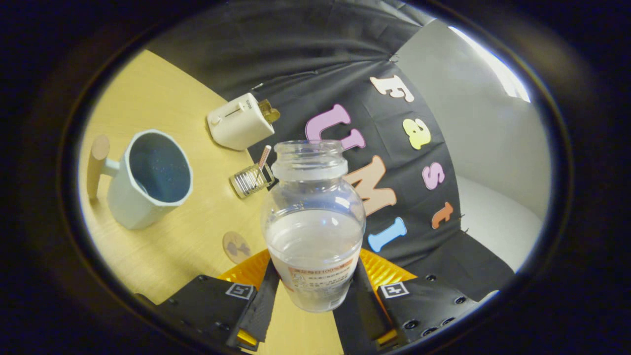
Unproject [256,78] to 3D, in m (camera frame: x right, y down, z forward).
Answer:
(-0.385, -0.735, 0.721)

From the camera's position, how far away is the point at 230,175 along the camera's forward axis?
0.40 metres

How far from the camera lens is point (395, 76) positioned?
0.97 m

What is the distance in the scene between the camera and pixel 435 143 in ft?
3.29

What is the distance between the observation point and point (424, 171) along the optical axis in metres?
0.97

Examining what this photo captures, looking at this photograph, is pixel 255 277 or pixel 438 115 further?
pixel 438 115

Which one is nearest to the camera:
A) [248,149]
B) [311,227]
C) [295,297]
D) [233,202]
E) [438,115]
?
[311,227]

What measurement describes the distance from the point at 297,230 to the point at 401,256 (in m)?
1.11

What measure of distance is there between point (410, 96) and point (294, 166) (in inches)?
56.72

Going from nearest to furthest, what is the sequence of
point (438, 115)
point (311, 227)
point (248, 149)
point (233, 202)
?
point (311, 227)
point (233, 202)
point (248, 149)
point (438, 115)

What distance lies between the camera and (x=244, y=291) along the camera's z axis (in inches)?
2.37

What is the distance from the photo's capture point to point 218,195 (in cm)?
29.0

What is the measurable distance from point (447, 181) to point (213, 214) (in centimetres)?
145.2

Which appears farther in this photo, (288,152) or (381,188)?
(381,188)

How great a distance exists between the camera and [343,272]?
0.09m

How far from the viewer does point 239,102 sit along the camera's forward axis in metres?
0.35

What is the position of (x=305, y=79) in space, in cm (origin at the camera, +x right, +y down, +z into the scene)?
(-9.5, -80.8, 87.0)

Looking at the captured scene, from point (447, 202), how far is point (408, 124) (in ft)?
2.54

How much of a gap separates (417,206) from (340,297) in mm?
1062

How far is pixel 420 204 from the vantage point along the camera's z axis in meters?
0.95

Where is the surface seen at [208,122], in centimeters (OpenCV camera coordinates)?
(-31.8, -20.3, 35.1)

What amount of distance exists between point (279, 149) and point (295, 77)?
1.10 metres

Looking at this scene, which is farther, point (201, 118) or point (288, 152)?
point (201, 118)
